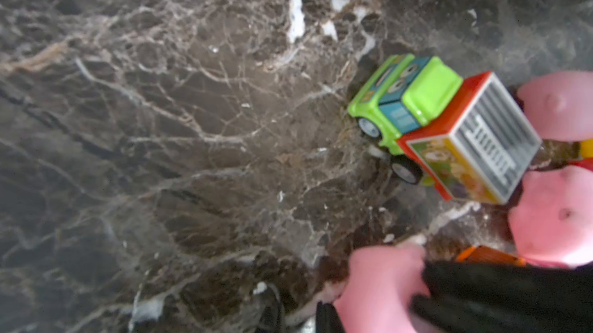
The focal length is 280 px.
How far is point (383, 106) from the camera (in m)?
0.09
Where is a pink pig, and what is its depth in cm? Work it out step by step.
Position in the image: (575, 102)
Opposite edges: (572, 71), (580, 140)
Size in pixels = √((580 − 572)² + (140 − 71)²) = 69 px
Actual size ≈ 3.0 cm
Distance = focal length × actual size ÷ size in pixels = 280 × 3.0 ÷ 69 = 12.2 cm
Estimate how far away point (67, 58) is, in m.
0.08
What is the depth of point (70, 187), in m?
0.08
